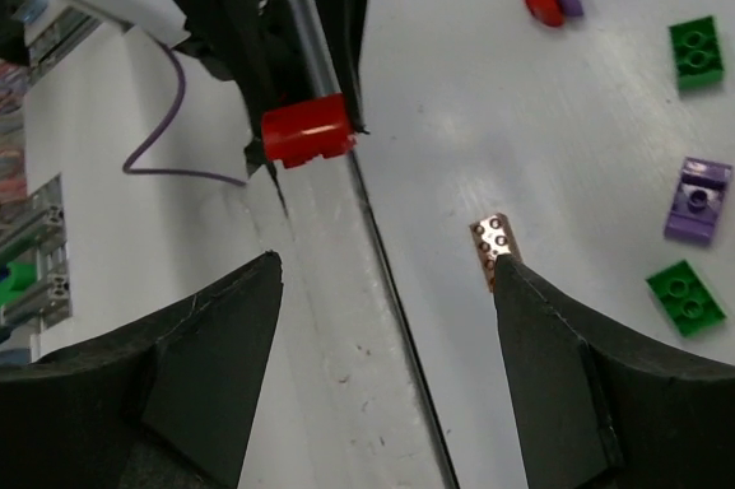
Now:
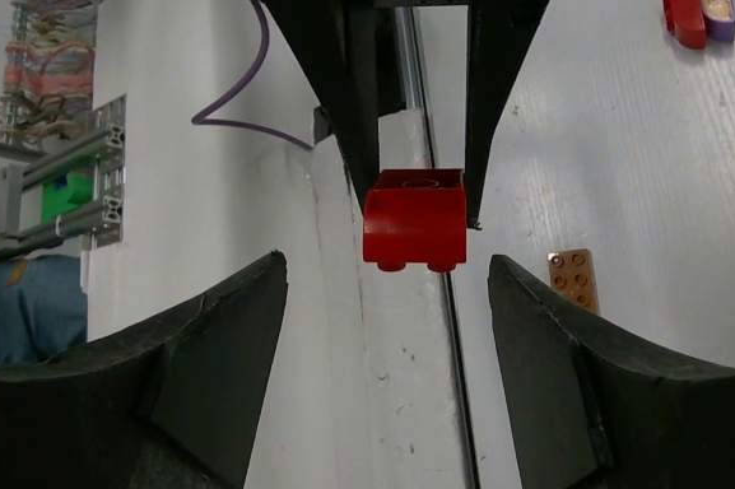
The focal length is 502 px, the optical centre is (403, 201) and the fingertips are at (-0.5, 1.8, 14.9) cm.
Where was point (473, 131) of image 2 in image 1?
[334, 55]
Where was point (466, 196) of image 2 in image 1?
[344, 101]
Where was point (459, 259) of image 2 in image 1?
[346, 146]
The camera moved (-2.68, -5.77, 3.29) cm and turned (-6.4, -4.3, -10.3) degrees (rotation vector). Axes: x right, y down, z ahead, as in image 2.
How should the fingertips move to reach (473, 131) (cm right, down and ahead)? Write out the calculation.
Match in image 1: (334, 55)
Lens distortion: small
With the camera's turn undone = (334, 55) rotated by (6.4, 4.3, 10.3) degrees = (403, -14)
Disparity in y = -14 − 131 = -145 px
Pixels from centre = -14 − 201 = -215 px
Depth = (focal length × move down − pixels from centre × move ahead) ÷ disparity = (502 × (-5.77) − (-215) × 3.29) ÷ (-145) = (-2896.54 − (-707.35)) ÷ (-145) = -2189.19 ÷ (-145) = 15.1 cm
Right of the camera = (x − centre x) × depth ÷ focal length = (473 − 403) × 15.1 ÷ 502 = 2.1 cm
Down from the camera = (y − centre y) × depth ÷ focal length = (131 − 201) × 15.1 ÷ 502 = -2.1 cm
Offset = (right, down, depth) − fingertips = (2.1, -2.1, 15.1) − (-0.5, 1.8, 14.9) = (2.6, -3.9, 0.2) cm
Between the fingers? no
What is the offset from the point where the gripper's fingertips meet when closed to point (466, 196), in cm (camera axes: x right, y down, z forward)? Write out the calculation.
Match in image 1: (344, 101)
Lens distortion: small
With the camera's turn undone = (344, 101) rotated by (6.4, 4.3, 10.3) degrees = (405, 36)
Disparity in y = 36 − 196 = -160 px
Pixels from centre = 36 − 201 = -165 px
Depth = (focal length × move down − pixels from centre × move ahead) ÷ disparity = (502 × (-5.77) − (-165) × 3.29) ÷ (-160) = (-2896.54 − (-542.85)) ÷ (-160) = -2353.69 ÷ (-160) = 14.7 cm
Right of the camera = (x − centre x) × depth ÷ focal length = (466 − 403) × 14.7 ÷ 502 = 1.8 cm
Down from the camera = (y − centre y) × depth ÷ focal length = (196 − 201) × 14.7 ÷ 502 = -0.1 cm
Offset = (right, down, depth) − fingertips = (1.8, -0.1, 14.7) − (-0.5, 1.8, 14.9) = (2.3, -1.9, -0.2) cm
Between the fingers? maybe
